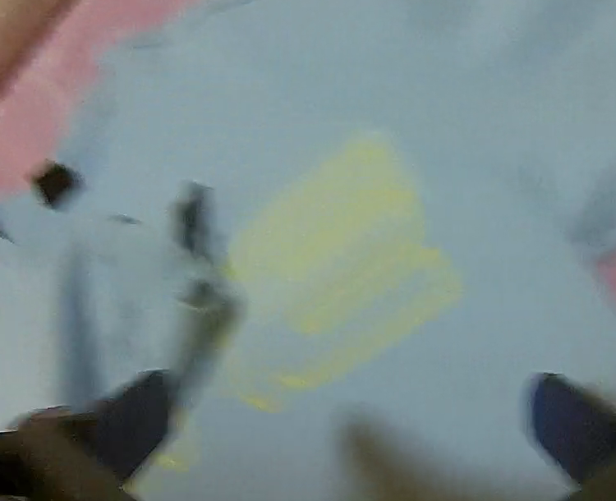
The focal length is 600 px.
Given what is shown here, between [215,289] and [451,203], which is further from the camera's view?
[215,289]

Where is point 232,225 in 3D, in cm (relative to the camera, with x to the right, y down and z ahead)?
(-3.6, -1.2, 29.2)

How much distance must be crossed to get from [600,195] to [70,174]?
0.31 meters

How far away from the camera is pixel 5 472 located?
7.9cm

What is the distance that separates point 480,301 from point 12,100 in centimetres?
40.2

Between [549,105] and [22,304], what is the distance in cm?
34.0

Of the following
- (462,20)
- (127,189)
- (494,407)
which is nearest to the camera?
(494,407)

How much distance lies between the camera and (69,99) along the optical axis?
402mm

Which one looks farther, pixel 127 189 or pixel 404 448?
pixel 127 189

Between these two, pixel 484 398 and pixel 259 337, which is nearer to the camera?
pixel 484 398

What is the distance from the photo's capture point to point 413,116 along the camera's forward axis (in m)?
0.26

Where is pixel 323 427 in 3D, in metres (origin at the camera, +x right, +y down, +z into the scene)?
(0.006, 0.073, 0.246)

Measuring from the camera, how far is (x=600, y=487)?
70mm

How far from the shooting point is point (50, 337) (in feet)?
1.17

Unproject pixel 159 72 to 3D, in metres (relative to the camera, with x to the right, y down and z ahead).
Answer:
(-0.090, -0.106, 0.352)

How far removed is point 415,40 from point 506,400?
0.526ft

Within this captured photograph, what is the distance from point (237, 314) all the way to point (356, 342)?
6.2 cm

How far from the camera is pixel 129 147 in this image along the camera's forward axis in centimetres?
34.9

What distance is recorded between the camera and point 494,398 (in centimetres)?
21.0

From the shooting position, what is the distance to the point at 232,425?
0.27 meters

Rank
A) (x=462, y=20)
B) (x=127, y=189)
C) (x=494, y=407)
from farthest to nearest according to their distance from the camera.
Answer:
(x=127, y=189) → (x=462, y=20) → (x=494, y=407)

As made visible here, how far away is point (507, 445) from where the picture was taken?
20.3 centimetres

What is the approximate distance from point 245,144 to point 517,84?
13.5cm
